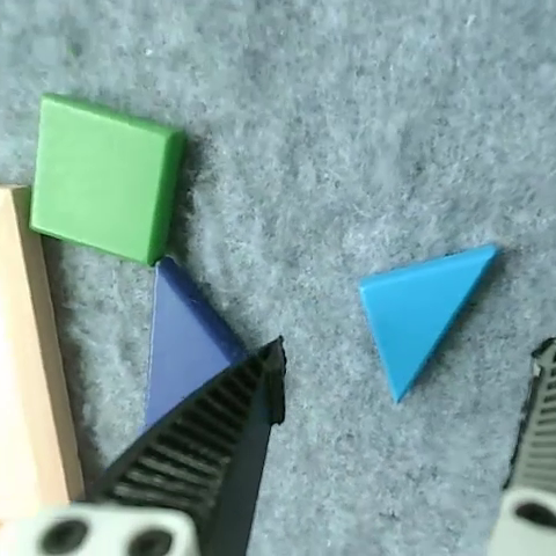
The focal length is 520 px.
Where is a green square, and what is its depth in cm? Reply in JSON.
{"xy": [107, 176], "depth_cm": 12.8}
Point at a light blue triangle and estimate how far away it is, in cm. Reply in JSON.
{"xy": [418, 311], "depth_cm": 12.8}
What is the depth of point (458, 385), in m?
0.141
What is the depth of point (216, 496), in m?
0.083
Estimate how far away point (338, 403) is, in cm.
14.8
